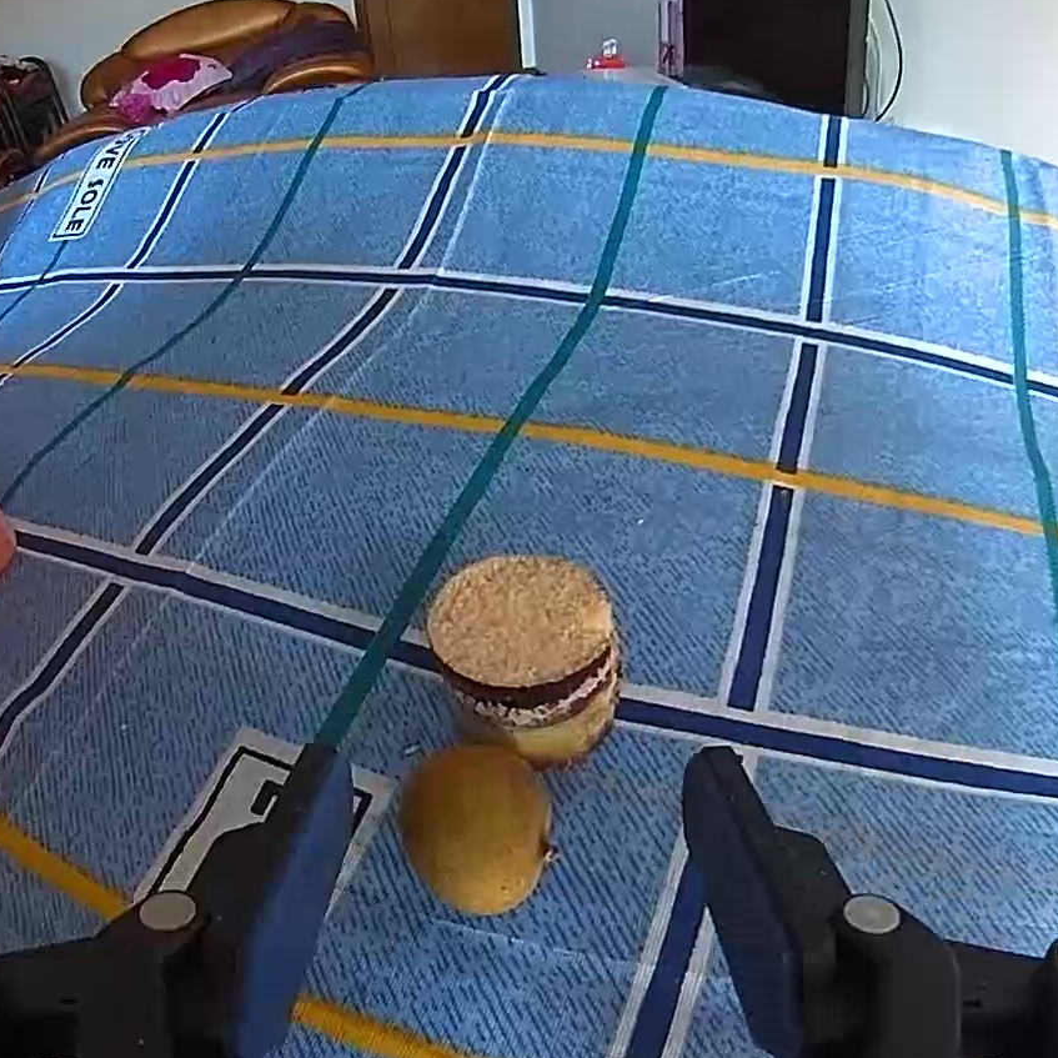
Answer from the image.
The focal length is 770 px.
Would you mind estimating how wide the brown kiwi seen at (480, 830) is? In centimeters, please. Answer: 2.6
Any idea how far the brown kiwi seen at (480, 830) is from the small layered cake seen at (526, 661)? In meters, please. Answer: 0.029
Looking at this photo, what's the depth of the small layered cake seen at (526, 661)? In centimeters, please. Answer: 12.7
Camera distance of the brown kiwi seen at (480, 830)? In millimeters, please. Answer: 116
